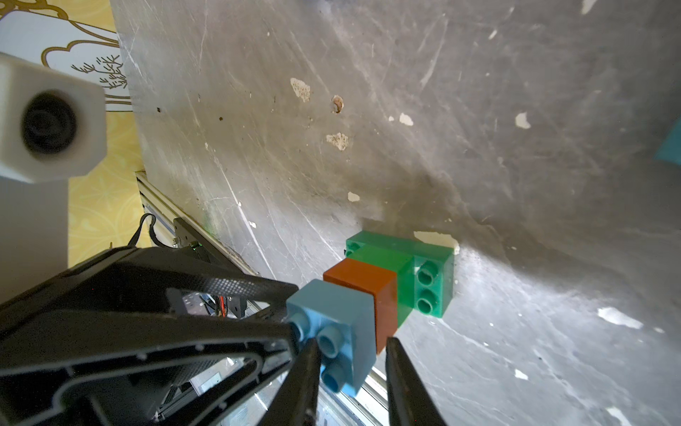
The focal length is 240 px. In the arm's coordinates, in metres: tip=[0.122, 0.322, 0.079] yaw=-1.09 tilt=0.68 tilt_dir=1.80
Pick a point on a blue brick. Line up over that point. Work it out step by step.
Blue brick: at (330, 311)
Spot straight below the gripper: (349, 350)
Error right in the image: about -0.008 m
Error up in the image: about 0.014 m
Image right, in the arm's axes = (cos(yaw), sin(yaw)) = (cos(-1.09), sin(-1.09)) = (0.462, -0.887)
Image up, in the arm's axes = (-sin(yaw), cos(yaw)) = (0.887, 0.462)
Move = error right * image right + error up * image up = -0.008 * (0.462, -0.887) + 0.014 * (0.887, 0.462) = (0.009, 0.014) m
New position = tip + move = (0.122, 0.322) + (0.009, 0.014) = (0.131, 0.336) m
Length of the move = sqrt(0.009^2 + 0.014^2) = 0.017 m
Already lined up (within 0.02 m)? 0.017 < 0.02, so yes
